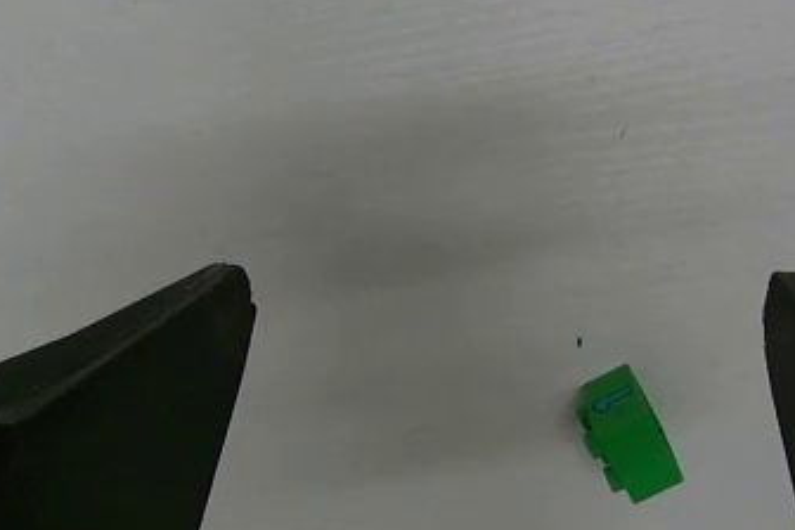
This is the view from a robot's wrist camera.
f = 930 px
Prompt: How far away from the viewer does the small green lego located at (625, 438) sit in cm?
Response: approx. 30.6 cm

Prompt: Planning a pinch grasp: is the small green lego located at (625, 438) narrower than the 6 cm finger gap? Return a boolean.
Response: true

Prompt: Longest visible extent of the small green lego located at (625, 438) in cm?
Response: approx. 4.3 cm

